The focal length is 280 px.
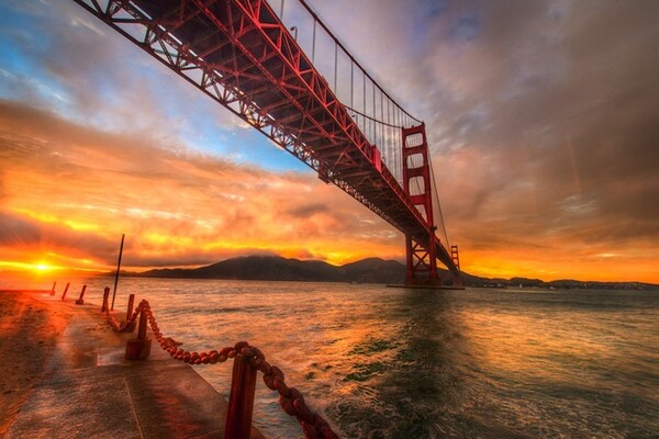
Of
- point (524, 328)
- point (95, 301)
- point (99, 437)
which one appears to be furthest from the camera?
point (95, 301)

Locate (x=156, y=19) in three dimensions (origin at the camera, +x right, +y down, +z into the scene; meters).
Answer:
(-5.94, -6.88, 9.66)

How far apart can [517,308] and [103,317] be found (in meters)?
32.6

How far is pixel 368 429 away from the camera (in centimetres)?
408

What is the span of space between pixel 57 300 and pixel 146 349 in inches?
823

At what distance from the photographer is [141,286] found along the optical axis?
65.1m

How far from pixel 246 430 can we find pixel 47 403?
2842 millimetres

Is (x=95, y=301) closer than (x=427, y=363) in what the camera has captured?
No

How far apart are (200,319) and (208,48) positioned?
42.5ft

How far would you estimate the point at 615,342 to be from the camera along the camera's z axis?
11797 mm

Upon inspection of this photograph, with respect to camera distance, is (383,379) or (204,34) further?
(204,34)

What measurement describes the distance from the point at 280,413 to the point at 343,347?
483cm

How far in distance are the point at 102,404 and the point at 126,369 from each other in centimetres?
141

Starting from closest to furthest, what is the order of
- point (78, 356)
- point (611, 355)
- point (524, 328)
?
point (78, 356), point (611, 355), point (524, 328)

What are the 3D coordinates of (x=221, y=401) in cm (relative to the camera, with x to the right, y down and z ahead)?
(-135, 227, 352)

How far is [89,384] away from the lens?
3830 millimetres

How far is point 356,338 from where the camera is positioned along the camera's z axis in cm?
1040

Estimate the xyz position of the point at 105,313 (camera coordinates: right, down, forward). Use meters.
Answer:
(-9.28, 3.90, 11.68)

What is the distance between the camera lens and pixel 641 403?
5.52 metres

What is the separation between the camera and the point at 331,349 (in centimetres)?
869

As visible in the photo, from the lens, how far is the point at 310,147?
66.7 ft

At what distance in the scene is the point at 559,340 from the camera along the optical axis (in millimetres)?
11672

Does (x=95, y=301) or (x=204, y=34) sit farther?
(x=95, y=301)
